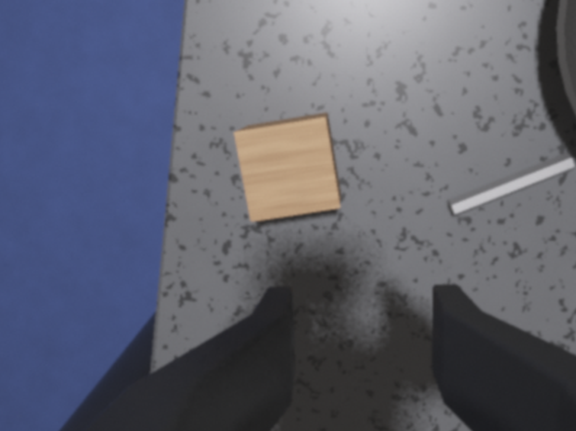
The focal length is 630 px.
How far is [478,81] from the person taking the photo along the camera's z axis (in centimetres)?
27.7

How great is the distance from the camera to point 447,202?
290 mm

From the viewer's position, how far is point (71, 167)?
1.219 m

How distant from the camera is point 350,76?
0.924 ft

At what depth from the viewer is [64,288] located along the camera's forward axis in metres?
1.273

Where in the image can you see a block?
(289, 167)

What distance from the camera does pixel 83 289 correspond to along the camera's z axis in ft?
4.169

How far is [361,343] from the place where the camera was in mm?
309
